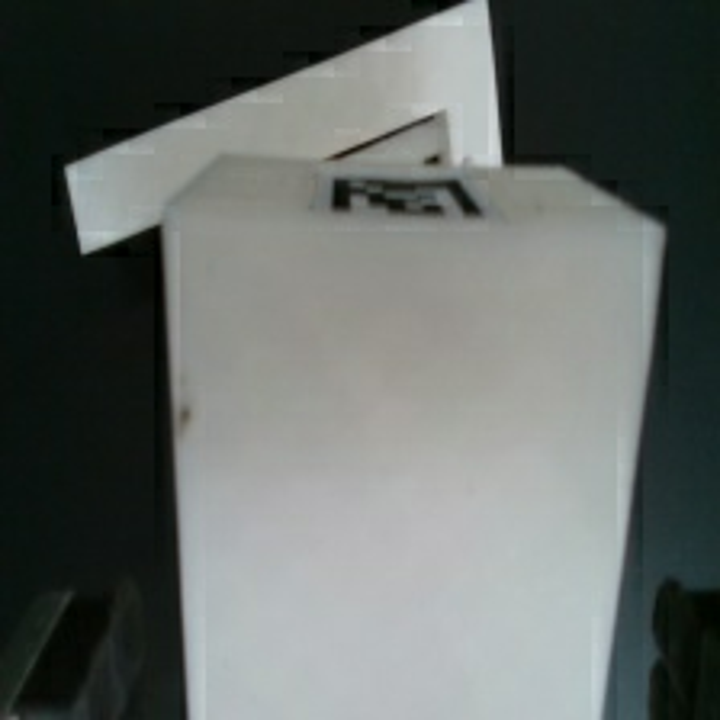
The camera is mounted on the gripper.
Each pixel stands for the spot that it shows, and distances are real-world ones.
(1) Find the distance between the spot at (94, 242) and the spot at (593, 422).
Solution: 20 centimetres
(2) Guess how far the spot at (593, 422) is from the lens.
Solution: 6 centimetres
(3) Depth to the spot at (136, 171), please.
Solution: 20 centimetres
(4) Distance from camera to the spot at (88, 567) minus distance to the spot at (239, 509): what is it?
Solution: 19 centimetres
